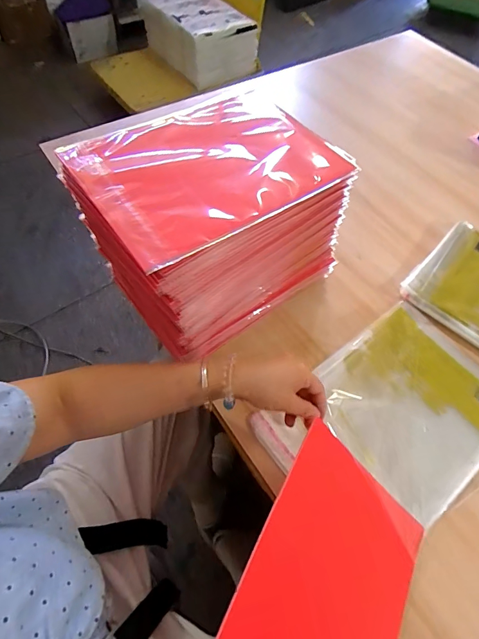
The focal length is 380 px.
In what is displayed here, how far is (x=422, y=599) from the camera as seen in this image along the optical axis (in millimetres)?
441

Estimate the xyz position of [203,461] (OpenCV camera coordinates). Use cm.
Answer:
(-7.6, 29.6, 80.4)

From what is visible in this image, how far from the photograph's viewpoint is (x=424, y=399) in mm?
567

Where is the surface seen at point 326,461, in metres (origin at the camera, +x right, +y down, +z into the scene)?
(0.095, 0.154, 0.421)

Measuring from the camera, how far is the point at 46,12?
196.3cm

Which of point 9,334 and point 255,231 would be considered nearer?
point 255,231

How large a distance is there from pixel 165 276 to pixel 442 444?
0.44 m

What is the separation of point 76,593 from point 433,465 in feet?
1.43

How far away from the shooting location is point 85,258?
1964mm

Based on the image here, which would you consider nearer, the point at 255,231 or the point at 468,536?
the point at 255,231

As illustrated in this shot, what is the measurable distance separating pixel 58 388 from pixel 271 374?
0.22 meters

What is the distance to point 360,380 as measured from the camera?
1.856 feet

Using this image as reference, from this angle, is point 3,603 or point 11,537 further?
point 11,537

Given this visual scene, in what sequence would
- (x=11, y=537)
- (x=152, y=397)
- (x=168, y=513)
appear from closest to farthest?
1. (x=11, y=537)
2. (x=152, y=397)
3. (x=168, y=513)

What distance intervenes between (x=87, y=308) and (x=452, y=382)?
4.302 ft

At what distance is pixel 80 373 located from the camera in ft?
1.34

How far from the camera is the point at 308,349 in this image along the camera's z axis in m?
0.60

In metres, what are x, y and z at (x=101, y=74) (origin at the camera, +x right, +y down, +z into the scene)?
(-0.750, -1.335, 2.005)

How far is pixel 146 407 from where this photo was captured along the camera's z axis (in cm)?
41.2

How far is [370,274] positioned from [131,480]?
519mm

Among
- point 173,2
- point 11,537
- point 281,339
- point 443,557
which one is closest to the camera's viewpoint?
point 11,537

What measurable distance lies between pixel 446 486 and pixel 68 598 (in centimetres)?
44.1

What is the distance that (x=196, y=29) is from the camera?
170.0 cm
